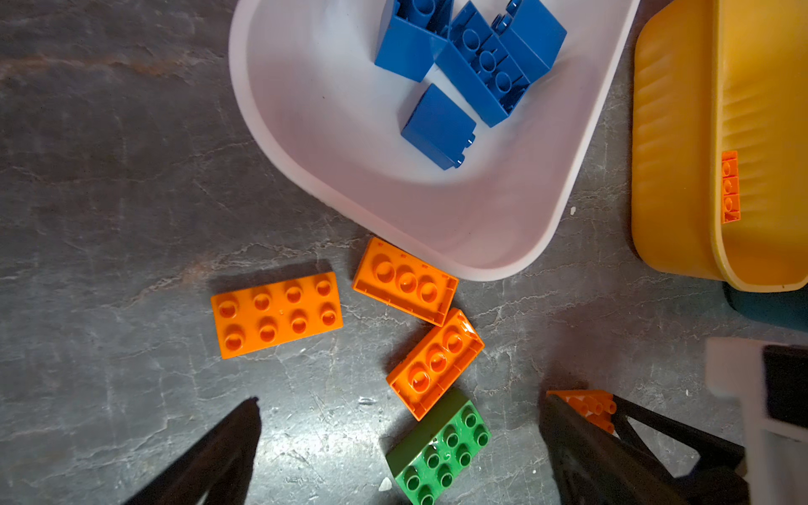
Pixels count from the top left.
Are my fingertips within 30 centimetres of the white container near (326, 109)?
=> yes
wrist cam: the green brick near (450, 435) above or below the jaws' center line, how far
Answer in a sentence.
=> In the wrist view, the vertical jog that puts the tool tip in line with the green brick near (450, 435) is 8.7 centimetres down.
Is the green brick near (450, 435) to the gripper's left or to its right? Answer in a sentence.
=> With the gripper as reference, the green brick near (450, 435) sits to the right.
Would the gripper still be short of the green brick near (450, 435) after advancing 10 centimetres in the direction it points?
=> no
